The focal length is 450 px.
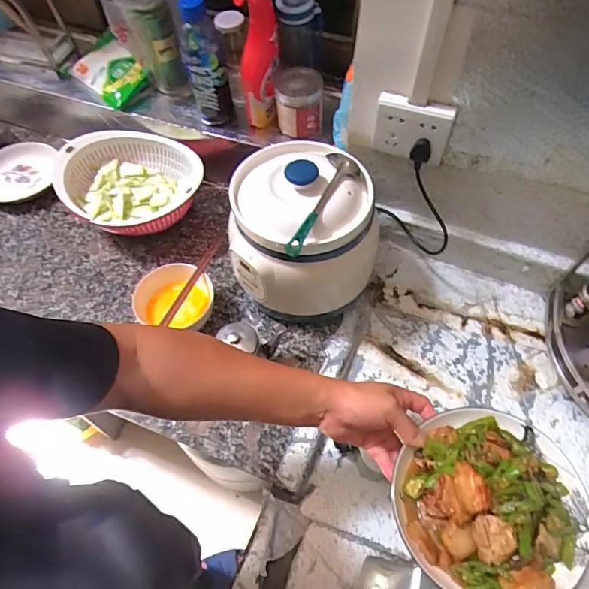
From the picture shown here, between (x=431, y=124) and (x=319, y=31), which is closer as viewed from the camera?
(x=431, y=124)

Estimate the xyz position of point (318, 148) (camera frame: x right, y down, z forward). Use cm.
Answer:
(3.6, -22.4, 68.8)

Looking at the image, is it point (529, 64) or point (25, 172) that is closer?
point (529, 64)

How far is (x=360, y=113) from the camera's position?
0.674m

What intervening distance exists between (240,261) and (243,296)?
13.1 centimetres

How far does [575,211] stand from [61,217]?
2.932 feet

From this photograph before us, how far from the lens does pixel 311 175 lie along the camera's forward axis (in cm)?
63.3

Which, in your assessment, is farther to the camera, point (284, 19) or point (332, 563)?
point (284, 19)

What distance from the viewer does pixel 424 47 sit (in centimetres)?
56.1

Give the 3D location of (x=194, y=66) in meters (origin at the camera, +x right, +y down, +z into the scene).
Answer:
(-0.164, -0.377, 0.742)

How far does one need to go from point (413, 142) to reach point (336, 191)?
142 mm

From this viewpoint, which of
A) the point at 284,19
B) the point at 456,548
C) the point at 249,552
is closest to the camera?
the point at 456,548

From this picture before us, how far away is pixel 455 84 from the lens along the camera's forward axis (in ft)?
1.928

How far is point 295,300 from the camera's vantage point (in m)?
0.704

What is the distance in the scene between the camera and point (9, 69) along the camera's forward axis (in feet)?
2.985

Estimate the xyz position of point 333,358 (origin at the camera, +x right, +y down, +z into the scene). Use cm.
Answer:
(6.4, 10.4, 72.6)

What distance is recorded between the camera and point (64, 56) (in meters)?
0.935

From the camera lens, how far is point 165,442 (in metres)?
1.373

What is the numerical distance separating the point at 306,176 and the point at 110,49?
21.72 inches

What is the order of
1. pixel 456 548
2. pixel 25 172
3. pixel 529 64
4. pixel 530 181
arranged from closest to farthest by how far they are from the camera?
pixel 456 548
pixel 529 64
pixel 530 181
pixel 25 172

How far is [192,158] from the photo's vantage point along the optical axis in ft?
2.868

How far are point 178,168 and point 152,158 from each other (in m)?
0.056

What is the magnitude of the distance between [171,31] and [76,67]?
0.263 m
